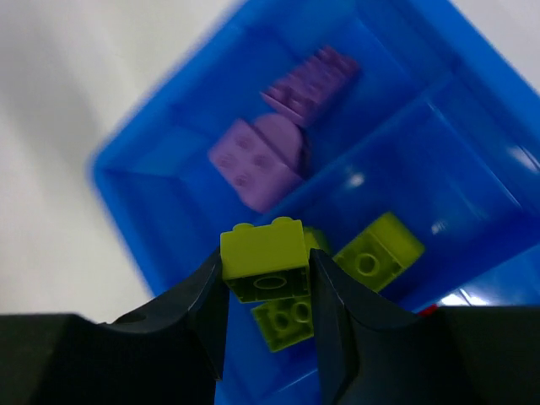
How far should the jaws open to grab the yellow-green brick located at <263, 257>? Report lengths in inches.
Probably around 1.2 inches.

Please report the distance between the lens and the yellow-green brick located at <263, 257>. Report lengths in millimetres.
The camera is 120 millimetres from the yellow-green brick located at <263, 257>.

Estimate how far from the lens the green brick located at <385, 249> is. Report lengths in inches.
The camera is 7.7 inches from the green brick located at <385, 249>.

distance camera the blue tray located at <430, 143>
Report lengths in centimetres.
It's about 20.7 centimetres away.

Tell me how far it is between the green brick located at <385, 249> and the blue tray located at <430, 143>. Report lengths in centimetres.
About 7.3 centimetres apart.

